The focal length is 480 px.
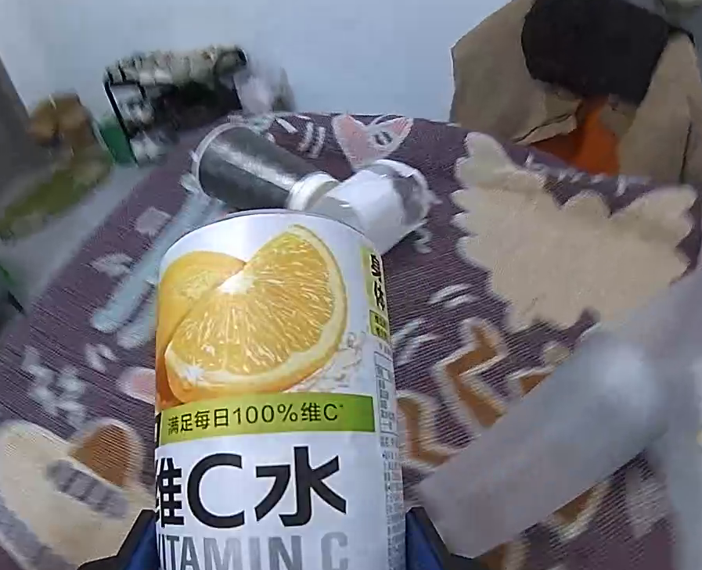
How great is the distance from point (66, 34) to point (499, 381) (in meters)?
2.564

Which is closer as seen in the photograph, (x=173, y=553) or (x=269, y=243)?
(x=173, y=553)

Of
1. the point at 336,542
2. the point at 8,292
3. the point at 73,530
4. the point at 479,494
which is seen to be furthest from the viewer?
the point at 8,292

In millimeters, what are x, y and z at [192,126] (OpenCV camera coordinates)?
(-660, -725, 1959)

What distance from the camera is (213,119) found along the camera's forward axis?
1.900 meters

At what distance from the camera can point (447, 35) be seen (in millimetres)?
1545

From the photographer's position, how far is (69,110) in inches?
88.25

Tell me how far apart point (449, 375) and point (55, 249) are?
197.3cm

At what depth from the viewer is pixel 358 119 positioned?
1.853 feet

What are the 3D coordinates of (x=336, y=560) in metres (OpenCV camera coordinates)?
(-0.002, 0.053, 0.083)

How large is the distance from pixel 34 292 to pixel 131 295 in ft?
5.084

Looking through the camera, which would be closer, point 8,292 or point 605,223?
point 605,223

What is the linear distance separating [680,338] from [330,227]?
28.3cm

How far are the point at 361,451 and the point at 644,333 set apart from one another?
26.6 cm

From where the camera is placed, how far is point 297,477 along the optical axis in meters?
0.087

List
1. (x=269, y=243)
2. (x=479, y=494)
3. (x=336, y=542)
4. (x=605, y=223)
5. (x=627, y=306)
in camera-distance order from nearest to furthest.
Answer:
(x=336, y=542), (x=269, y=243), (x=479, y=494), (x=627, y=306), (x=605, y=223)

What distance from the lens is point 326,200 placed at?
16.00 inches

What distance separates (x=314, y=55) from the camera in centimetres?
176.7

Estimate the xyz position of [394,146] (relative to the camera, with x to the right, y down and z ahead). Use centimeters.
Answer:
(5.1, -15.8, 52.9)

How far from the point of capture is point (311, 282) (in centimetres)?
10.4

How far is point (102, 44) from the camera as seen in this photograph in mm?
1919

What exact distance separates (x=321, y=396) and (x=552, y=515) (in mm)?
248

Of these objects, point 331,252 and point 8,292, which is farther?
point 8,292
